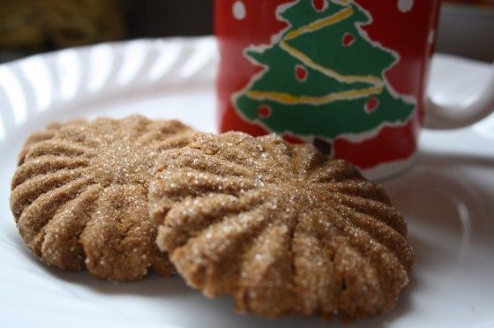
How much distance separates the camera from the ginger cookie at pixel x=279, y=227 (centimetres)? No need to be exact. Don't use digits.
twenty-two centimetres

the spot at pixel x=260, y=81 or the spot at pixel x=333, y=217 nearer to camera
the spot at pixel x=333, y=217

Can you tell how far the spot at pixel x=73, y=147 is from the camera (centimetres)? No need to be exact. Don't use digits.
twenty-six centimetres

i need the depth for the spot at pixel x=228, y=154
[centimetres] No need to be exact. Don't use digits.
twenty-four centimetres

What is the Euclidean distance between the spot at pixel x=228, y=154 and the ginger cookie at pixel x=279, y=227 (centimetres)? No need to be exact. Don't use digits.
three centimetres

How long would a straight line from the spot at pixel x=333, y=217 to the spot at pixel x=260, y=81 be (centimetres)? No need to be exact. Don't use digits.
six centimetres

